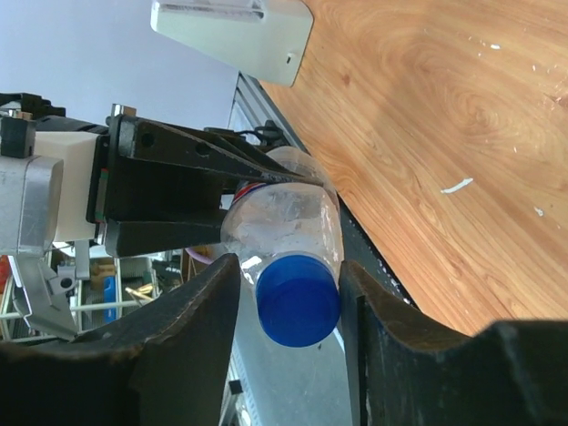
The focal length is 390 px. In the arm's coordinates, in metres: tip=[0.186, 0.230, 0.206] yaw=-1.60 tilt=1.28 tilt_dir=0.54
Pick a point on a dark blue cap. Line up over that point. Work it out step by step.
Dark blue cap: pixel (298, 296)
Spot straight below the gripper: (566, 252)
Error right in the image ≈ 0.018 m, after correcting for the viewing angle (in raw pixels, the point is left of the landing spot)
Error up in the image ≈ -0.010 m
Image right, in the arm's axes = (cos(yaw), sin(yaw)) = (cos(-1.60), sin(-1.60)) = (-0.029, -1.000)
Image up, in the arm's axes = (-sin(yaw), cos(yaw)) = (1.000, -0.029)
Move = error right × image right + error up × image up = 0.018 × (-0.029, -1.000) + (-0.010) × (1.000, -0.029) = (-0.011, -0.018) m
Target = tip + move = (0.186, 0.230) + (-0.011, -0.018) = (0.175, 0.212) m
Distance to move = √((-0.011)² + (-0.018)²) = 0.021 m
Lined up before the move (within 0.02 m)? 0.021 ≥ 0.02, so no
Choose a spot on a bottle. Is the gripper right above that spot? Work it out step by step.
Bottle: pixel (282, 234)
Spot straight below the gripper: (566, 252)
Error right in the image ≈ -0.026 m
Error up in the image ≈ 0.011 m
Image right, in the arm's axes = (cos(yaw), sin(yaw)) = (cos(-1.60), sin(-1.60)) = (-0.029, -1.000)
Image up, in the arm's axes = (-sin(yaw), cos(yaw)) = (1.000, -0.029)
Move = error right × image right + error up × image up = -0.026 × (-0.029, -1.000) + 0.011 × (1.000, -0.029) = (0.012, 0.026) m
Target = tip + move = (0.186, 0.230) + (0.012, 0.026) = (0.198, 0.256) m
Distance to move = √(0.012² + 0.026²) = 0.029 m
Lined up (within 0.02 m)? 0.029 ≥ 0.02, so no
